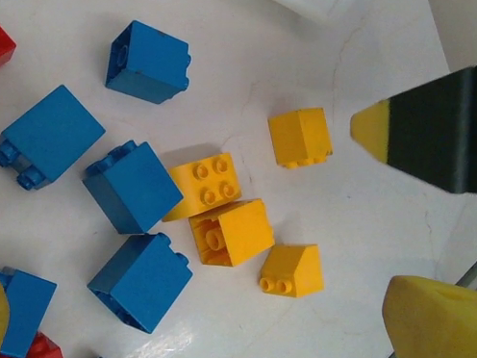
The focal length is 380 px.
**Flicking between left and right images of a stereo camera here, which would appear to jump less: the yellow brick @ (299, 132) or the blue brick @ (54, 133)?**
the yellow brick

**Moving straight at a fixed speed, which of the blue brick @ (54, 133) or the yellow brick @ (299, 132) would take the camera fewer seconds to touch?**
the blue brick

**Does the yellow brick @ (299, 132) sit sideways between the yellow lego @ (208, 183) and the image's right edge?**
yes

**After a quarter turn clockwise, is the yellow brick @ (299, 132) above or below the blue brick @ (54, 133)?**
below

**If x increases rightward in the image, is the image x of the yellow lego @ (208, 183) minus the image x of the blue brick @ (54, 133) negative or positive?**
positive

